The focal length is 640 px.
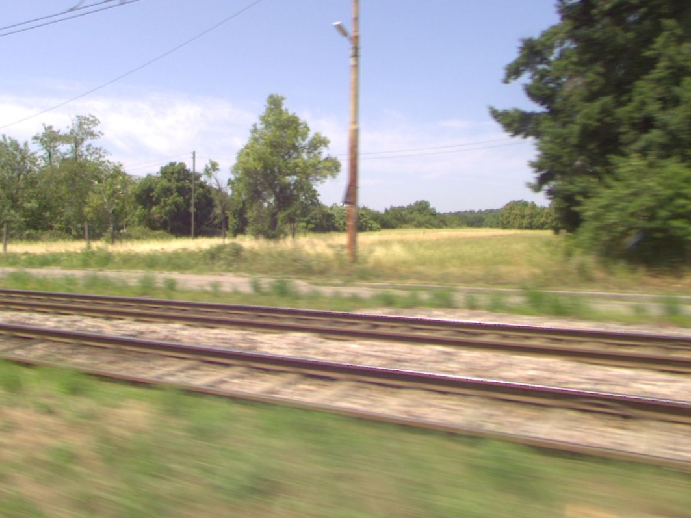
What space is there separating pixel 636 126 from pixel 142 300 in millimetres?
16965

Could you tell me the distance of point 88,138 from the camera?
66.7 meters

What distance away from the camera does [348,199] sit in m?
20.6

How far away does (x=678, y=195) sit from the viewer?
647 inches

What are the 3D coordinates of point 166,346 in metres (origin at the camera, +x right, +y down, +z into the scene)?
(-2.20, 1.03, 7.69)

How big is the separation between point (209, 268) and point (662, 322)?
51.3 ft

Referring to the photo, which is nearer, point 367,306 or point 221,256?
point 367,306

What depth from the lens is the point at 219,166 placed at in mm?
53622

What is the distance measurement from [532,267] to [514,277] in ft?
3.53

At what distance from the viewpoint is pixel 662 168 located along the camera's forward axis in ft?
65.1

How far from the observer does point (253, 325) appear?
373 inches

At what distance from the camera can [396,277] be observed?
62.4 ft

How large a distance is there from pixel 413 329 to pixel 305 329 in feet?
5.87

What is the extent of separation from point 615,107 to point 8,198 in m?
61.4

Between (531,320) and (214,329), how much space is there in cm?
501

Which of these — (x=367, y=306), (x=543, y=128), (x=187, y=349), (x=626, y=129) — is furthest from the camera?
(x=543, y=128)

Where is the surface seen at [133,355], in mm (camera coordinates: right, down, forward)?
(-2584, 1136, 7586)

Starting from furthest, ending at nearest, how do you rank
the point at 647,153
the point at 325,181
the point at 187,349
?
the point at 325,181 → the point at 647,153 → the point at 187,349

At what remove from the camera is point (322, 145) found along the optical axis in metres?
43.9

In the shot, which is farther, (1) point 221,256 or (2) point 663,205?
(1) point 221,256

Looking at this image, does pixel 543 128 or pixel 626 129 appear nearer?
pixel 626 129

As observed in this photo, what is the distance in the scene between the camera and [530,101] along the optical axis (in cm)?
2462

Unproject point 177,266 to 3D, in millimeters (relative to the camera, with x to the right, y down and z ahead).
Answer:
(-6184, 283, 22871)
